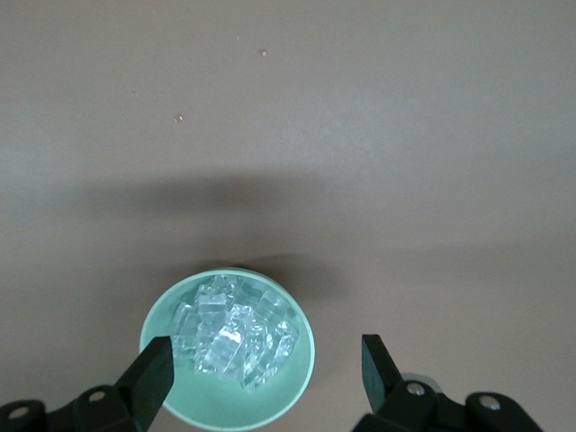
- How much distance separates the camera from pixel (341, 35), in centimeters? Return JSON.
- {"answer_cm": 28.1}
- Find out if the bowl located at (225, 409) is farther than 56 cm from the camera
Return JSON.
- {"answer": false}
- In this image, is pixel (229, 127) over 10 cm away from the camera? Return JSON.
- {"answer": true}
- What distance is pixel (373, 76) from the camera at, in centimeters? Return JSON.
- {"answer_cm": 28.7}
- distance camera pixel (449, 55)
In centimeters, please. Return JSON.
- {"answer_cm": 28.5}
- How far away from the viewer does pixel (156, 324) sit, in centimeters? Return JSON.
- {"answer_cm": 27.5}
